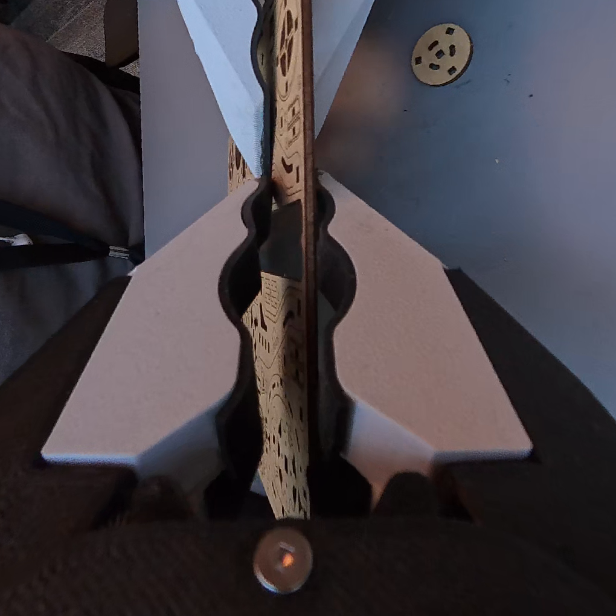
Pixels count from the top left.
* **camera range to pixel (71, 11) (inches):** 68.2
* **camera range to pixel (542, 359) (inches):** 3.2
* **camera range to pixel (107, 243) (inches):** 13.3
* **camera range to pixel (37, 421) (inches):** 2.8
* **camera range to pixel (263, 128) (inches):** 5.5
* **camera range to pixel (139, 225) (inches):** 14.2
